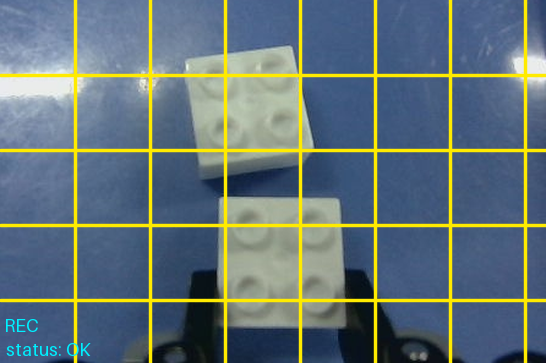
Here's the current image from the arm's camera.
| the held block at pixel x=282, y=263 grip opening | 3.1 centimetres |
